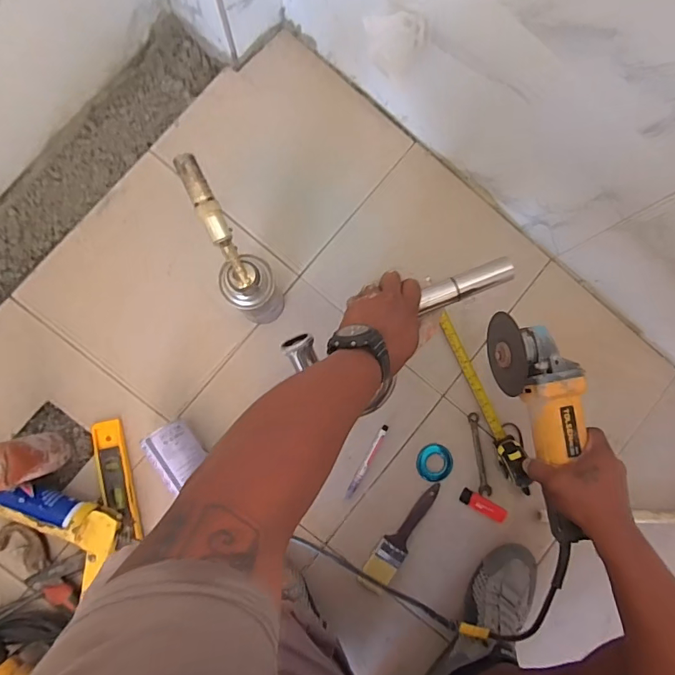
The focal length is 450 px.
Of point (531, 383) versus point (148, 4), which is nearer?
point (531, 383)

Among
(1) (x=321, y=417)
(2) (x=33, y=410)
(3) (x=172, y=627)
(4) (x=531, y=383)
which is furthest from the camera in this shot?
(2) (x=33, y=410)

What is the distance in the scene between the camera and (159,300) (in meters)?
0.724

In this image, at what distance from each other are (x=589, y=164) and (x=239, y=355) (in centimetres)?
55.3

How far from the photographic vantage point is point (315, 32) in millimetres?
745

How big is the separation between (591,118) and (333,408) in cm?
43.1

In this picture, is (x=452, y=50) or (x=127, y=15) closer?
(x=452, y=50)

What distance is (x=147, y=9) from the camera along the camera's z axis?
0.732 m

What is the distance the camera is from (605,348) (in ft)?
2.509

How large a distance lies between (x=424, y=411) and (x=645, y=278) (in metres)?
0.385

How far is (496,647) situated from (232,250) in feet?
2.059

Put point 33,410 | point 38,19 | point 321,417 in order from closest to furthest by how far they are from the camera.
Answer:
point 321,417
point 38,19
point 33,410

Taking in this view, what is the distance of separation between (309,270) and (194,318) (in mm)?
192

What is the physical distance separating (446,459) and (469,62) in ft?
1.835

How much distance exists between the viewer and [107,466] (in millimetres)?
689

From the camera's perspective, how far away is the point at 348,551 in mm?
699

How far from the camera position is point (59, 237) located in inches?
29.50

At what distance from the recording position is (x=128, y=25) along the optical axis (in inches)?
28.63

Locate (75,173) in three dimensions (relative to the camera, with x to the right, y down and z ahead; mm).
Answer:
(-406, -253, 769)

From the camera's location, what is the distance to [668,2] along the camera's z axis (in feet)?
1.181

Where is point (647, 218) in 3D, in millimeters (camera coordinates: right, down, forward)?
(384, -145, 538)

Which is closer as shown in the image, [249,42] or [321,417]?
[321,417]

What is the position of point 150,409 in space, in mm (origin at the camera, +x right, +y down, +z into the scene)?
(-282, 113, 714)
